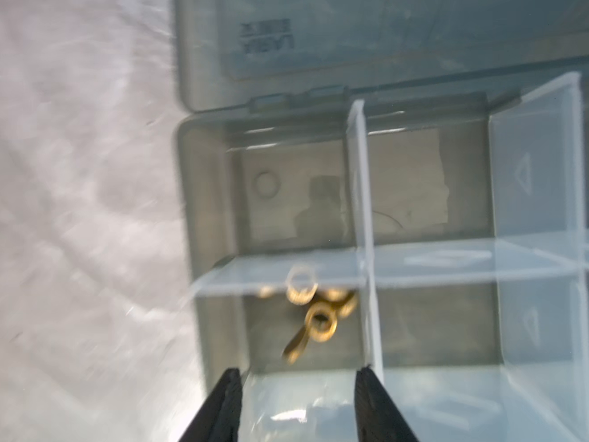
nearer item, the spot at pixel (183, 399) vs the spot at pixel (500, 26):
the spot at pixel (500, 26)
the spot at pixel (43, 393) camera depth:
20.2 cm
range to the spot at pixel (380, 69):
15.9 cm
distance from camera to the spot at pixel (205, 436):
6.8 cm
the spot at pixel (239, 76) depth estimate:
16.8 cm
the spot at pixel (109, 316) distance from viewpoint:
19.2 cm
